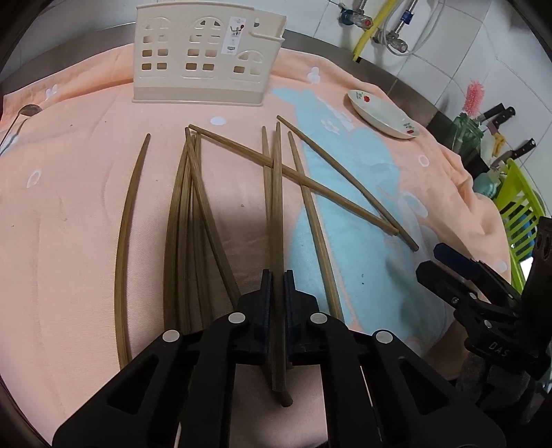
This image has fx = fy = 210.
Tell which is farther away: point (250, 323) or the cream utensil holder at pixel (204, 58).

the cream utensil holder at pixel (204, 58)

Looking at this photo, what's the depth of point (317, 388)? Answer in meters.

0.101 m from the camera.

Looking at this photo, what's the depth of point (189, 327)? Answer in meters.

0.103 m, roughly.

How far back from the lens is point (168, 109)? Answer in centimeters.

Depth: 21.3 cm.

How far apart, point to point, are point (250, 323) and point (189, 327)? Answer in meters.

The distance is about 0.053 m.

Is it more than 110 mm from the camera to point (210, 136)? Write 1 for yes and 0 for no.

1

